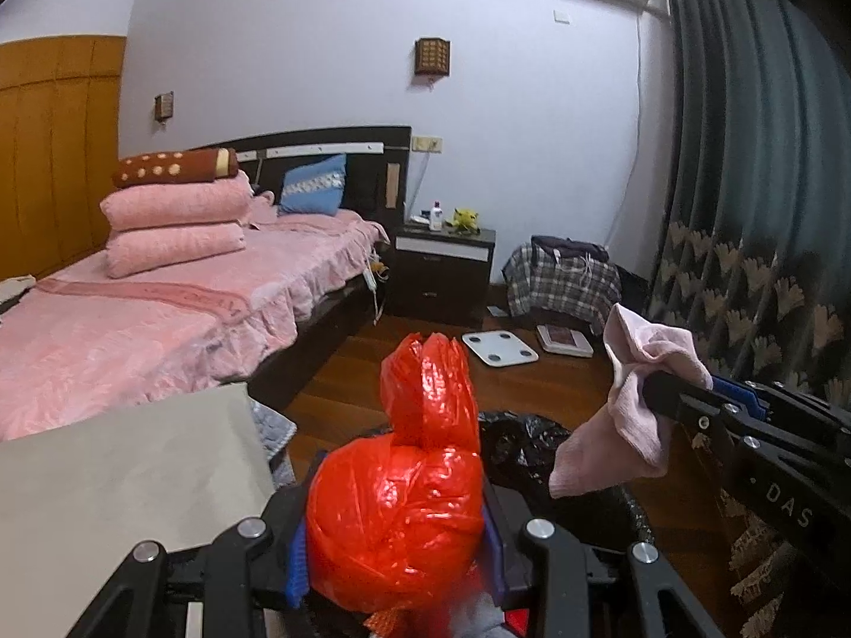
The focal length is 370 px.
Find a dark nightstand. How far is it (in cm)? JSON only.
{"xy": [438, 271], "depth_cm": 173.5}
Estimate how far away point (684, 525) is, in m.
0.793
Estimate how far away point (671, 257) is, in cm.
133.4
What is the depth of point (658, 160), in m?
1.394
